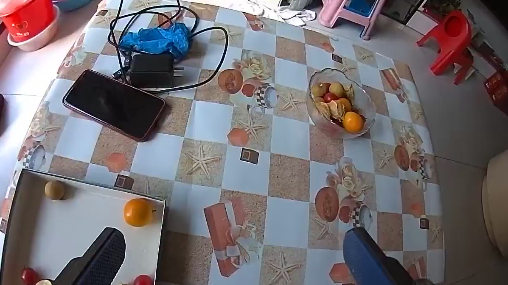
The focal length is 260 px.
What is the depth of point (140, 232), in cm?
28.7
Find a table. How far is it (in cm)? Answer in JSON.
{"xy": [282, 138], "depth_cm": 37.5}
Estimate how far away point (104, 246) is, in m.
0.087
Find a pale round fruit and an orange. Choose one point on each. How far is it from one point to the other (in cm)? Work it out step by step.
Pale round fruit: at (54, 190), depth ≈ 26.6 cm
Orange: at (138, 212), depth ≈ 27.0 cm
Gap across the image ≈ 11.8 cm
Depth gap = 27.0 − 26.6 = 0.4 cm
Straight-line distance = √(gap across the image² + depth gap²) = √(11.8² + 0.4²) = 11.8 cm
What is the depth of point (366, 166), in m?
0.385
